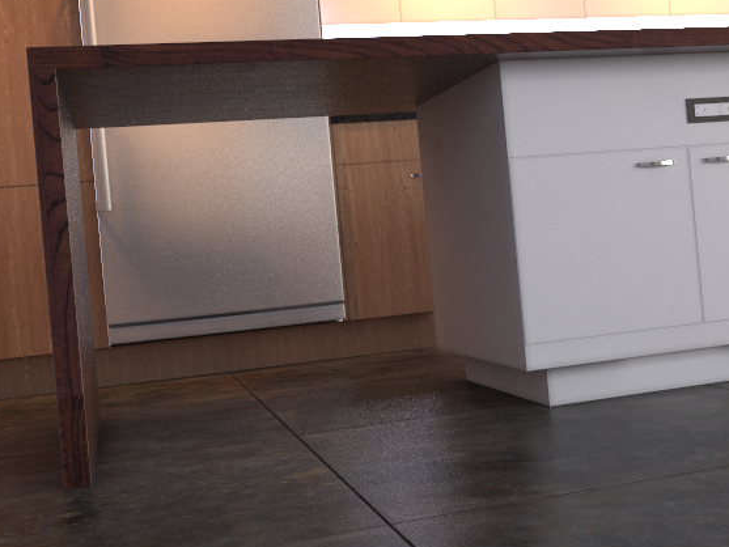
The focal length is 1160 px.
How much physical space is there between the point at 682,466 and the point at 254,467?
98cm

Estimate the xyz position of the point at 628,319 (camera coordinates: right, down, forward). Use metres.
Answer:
(0.70, 0.13, 3.02)

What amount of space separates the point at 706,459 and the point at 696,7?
4.32 m

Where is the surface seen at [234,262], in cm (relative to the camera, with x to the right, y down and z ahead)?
(-52, -5, 486)

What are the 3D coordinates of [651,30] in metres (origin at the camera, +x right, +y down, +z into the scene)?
(0.74, -0.63, 2.91)

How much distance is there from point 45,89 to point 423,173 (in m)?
1.48

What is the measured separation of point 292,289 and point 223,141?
2.20 ft

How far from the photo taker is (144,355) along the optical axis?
4.92 meters

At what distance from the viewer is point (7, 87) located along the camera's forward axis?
4.76m

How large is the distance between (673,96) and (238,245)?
2.29 meters

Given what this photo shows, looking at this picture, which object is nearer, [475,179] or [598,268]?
[598,268]

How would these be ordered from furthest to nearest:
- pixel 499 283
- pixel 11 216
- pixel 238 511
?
pixel 11 216 → pixel 499 283 → pixel 238 511

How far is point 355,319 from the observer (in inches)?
200

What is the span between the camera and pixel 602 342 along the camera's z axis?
3010 mm

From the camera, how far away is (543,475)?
86.1 inches

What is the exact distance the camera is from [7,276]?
476 cm

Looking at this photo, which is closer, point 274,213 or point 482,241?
point 482,241

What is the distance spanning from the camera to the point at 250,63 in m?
2.73

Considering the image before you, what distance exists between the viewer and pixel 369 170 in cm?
504

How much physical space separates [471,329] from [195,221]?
176 cm

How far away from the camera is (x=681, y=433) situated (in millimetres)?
2445

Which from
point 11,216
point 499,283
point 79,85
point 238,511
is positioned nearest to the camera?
point 238,511

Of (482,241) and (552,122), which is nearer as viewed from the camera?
(552,122)
